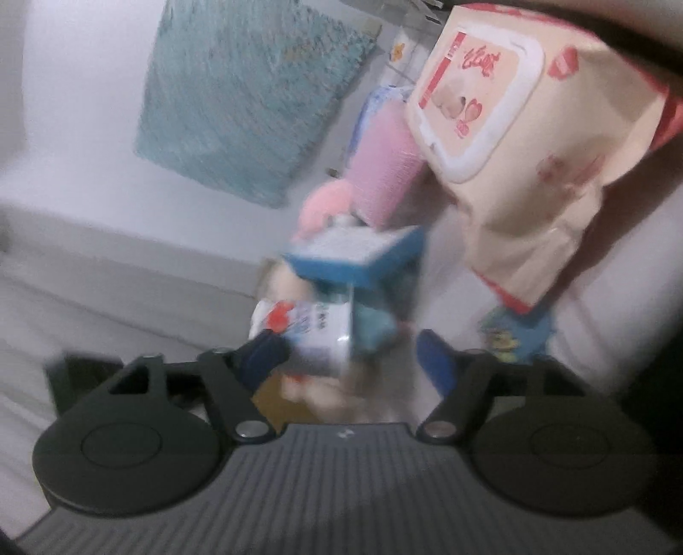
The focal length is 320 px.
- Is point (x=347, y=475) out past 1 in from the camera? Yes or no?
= Yes
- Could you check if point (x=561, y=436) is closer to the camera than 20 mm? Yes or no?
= No
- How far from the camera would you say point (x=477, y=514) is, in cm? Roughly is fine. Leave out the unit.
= 4
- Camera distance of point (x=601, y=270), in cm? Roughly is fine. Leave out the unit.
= 11
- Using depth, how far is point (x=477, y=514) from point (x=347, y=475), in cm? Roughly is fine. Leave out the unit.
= 2
